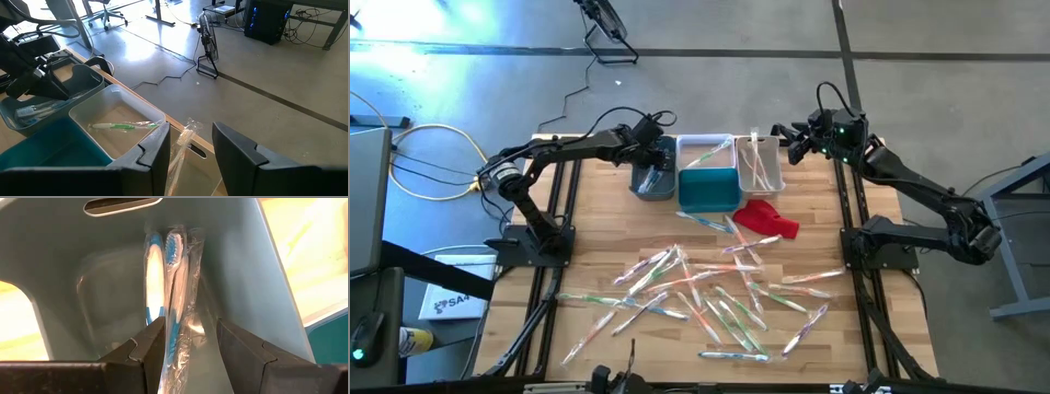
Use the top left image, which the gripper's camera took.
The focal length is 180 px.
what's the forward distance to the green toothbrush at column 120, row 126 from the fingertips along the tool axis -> 10 in.
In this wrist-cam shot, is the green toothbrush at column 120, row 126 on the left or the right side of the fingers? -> Left.
